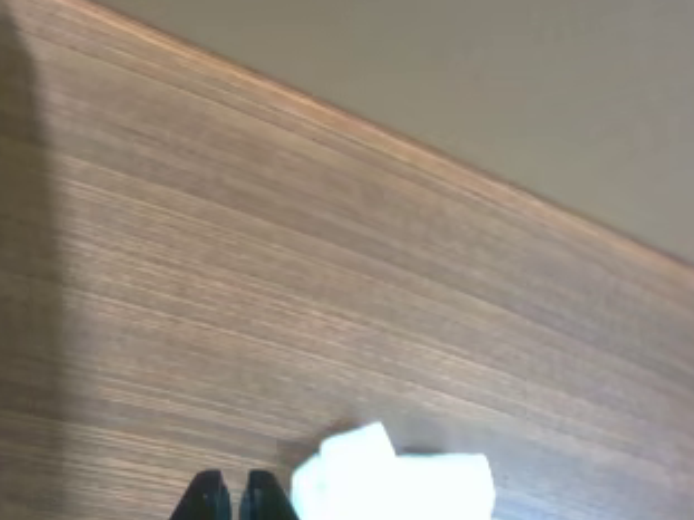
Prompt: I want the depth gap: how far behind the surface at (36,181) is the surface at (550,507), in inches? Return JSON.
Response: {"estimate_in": 4.1}

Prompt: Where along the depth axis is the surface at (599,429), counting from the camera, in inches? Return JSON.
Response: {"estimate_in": 20.2}

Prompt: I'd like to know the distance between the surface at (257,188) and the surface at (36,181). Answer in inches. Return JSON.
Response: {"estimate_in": 5.1}

